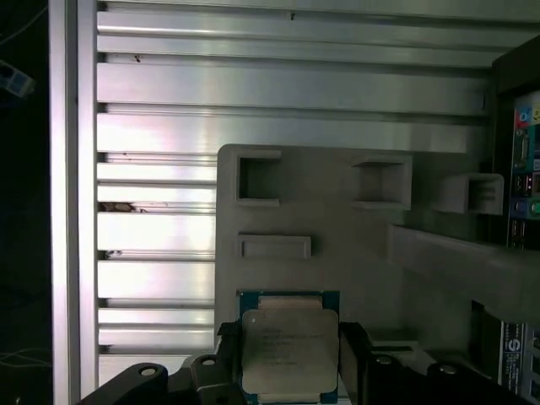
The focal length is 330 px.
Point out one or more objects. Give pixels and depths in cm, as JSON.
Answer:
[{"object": "raised block", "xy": [274, 246], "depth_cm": 25.9}]

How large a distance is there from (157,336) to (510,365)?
294 mm

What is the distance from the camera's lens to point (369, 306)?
0.907 feet

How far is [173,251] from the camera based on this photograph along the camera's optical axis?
0.896 feet

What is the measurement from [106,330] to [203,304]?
0.274 ft

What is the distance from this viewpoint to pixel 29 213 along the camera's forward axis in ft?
3.363

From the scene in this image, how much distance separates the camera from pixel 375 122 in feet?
0.899

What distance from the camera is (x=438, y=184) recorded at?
0.873ft

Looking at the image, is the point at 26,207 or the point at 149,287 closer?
the point at 149,287

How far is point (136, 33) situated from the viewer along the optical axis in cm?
26.3

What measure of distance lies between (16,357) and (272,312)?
1.289m

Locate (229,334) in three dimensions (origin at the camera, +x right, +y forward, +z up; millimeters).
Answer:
(-17, 135, -52)

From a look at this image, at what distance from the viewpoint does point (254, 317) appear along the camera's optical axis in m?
0.142

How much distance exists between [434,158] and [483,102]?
0.065 meters

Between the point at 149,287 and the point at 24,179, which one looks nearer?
the point at 149,287

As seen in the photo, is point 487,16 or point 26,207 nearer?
point 487,16

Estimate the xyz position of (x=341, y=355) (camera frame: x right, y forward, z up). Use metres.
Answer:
(0.030, 0.139, -0.062)

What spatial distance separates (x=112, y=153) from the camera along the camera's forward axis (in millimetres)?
268
